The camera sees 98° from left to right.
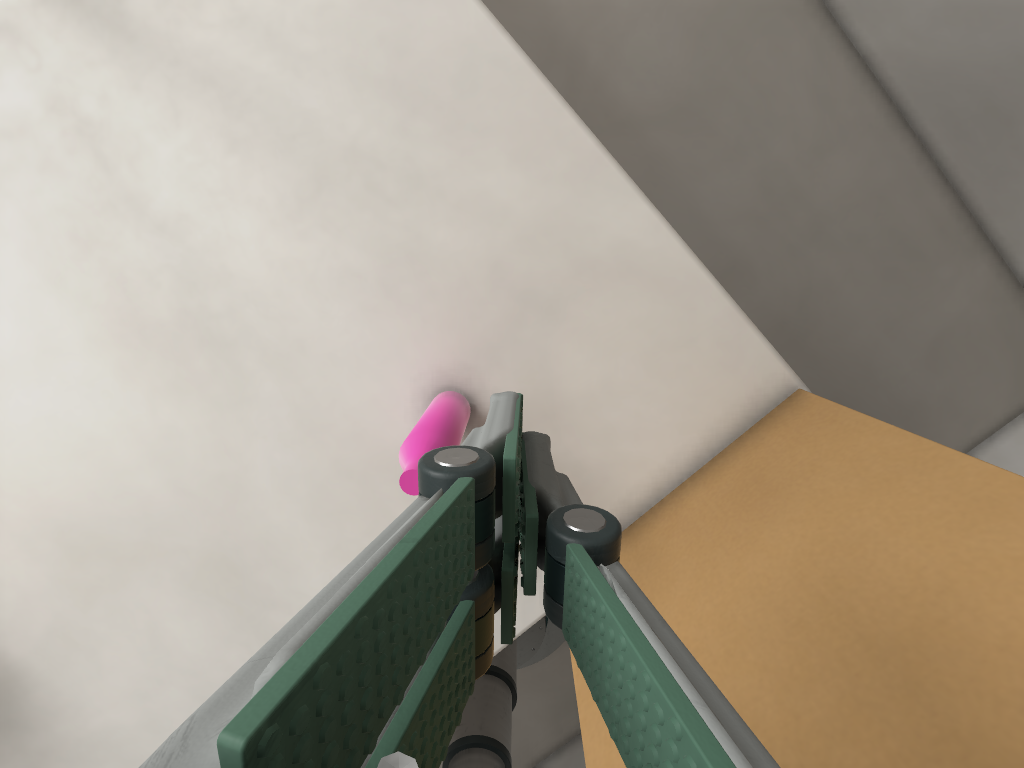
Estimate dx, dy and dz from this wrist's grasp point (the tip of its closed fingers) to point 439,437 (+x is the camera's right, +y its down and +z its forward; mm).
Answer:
(-65, 9, 214)

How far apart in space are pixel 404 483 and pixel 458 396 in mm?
181

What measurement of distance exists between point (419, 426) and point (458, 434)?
0.139ft

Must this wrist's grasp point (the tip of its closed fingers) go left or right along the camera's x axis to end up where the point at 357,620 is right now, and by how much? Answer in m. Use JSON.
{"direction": "left", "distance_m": 0.025}

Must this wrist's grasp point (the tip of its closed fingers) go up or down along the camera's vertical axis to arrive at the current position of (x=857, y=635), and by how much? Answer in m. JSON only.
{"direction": "down", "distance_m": 0.127}

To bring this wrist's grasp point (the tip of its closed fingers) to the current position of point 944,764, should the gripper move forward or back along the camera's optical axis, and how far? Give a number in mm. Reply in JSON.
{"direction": "forward", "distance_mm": 52}

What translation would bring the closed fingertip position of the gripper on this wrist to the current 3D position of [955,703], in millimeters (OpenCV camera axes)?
(232, 131, 65)

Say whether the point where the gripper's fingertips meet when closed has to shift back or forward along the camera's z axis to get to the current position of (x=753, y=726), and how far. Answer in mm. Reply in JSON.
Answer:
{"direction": "forward", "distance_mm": 126}

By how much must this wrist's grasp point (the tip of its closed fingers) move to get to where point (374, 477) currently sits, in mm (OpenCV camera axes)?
(-175, 79, 387)

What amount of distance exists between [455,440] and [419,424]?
0.037 meters

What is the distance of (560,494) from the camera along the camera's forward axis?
137mm

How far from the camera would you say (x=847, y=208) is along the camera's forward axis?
3.830ft

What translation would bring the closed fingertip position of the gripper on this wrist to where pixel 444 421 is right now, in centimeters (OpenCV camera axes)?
(-6.7, -0.2, 25.1)

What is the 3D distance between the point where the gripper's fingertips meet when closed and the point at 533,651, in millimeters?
1362

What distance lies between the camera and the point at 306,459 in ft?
1.821

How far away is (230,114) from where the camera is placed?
0.467 meters

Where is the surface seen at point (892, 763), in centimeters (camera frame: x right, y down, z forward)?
(20.2, 20.1, 23.7)

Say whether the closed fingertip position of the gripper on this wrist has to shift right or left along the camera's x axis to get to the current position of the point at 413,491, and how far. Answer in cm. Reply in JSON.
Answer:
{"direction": "left", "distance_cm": 7.9}

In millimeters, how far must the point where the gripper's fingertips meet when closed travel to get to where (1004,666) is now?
284

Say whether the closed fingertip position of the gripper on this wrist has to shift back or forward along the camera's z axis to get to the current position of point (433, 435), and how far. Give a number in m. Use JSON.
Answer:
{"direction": "forward", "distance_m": 0.213}
